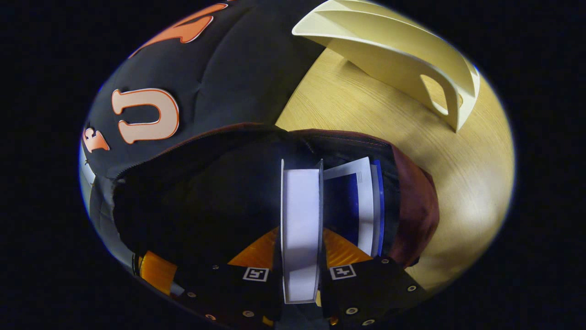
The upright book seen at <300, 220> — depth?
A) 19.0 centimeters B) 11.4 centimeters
B) 11.4 centimeters
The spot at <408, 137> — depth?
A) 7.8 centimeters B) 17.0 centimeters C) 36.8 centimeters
B) 17.0 centimeters
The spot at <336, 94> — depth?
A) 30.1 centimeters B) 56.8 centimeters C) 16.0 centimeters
A) 30.1 centimeters
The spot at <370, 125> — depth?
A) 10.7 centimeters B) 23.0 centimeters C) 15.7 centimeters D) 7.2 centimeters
B) 23.0 centimeters
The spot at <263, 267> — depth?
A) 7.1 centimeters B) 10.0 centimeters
A) 7.1 centimeters
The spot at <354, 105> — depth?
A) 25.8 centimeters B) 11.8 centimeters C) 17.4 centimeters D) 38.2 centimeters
A) 25.8 centimeters
